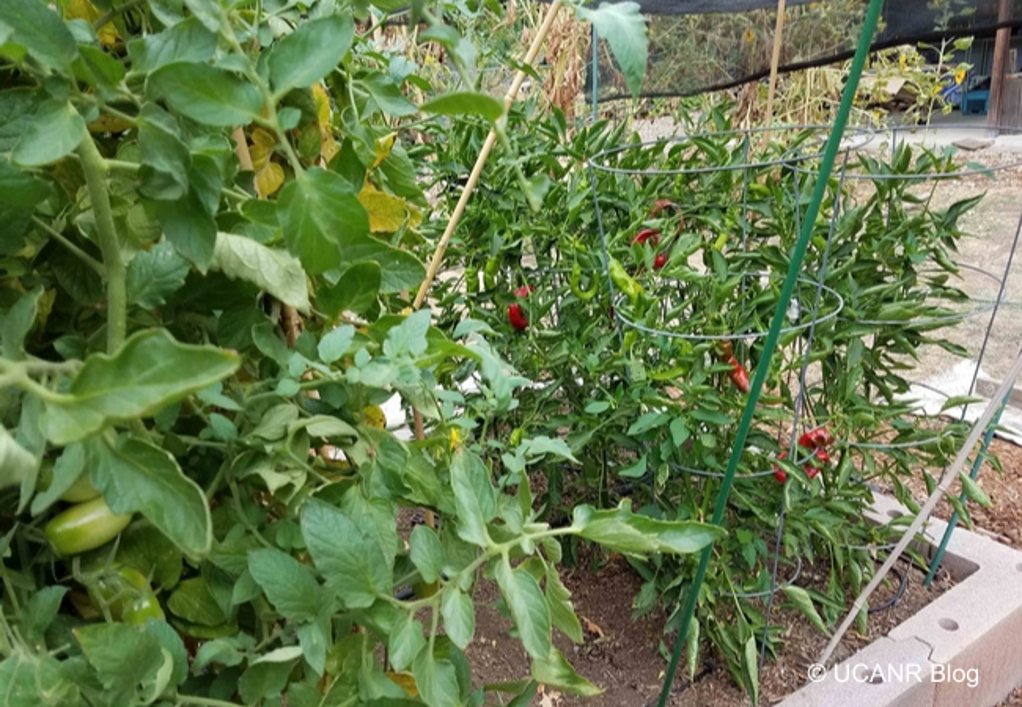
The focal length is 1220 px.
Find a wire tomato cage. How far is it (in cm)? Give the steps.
Position in the image: (713, 291)
Edges: (694, 135), (760, 659)
Size in the image = √((760 − 694)² + (659 − 135)²) = 528 px
Actual size ≈ 82.3 cm
Distance = focal length × actual size ÷ size in the image = 1220 × 82.3 ÷ 528 = 190.2 cm
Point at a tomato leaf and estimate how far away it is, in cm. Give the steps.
Position in the image: (134, 384)
Edges: (43, 421), (236, 354)
Size in the image = √((236 − 43)² + (421 − 354)²) = 204 px
Actual size ≈ 11.7 cm
Distance = focal length × actual size ÷ size in the image = 1220 × 11.7 ÷ 204 = 70.0 cm
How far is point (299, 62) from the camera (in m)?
0.80
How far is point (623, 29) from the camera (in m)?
0.80
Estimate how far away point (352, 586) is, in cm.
90.1
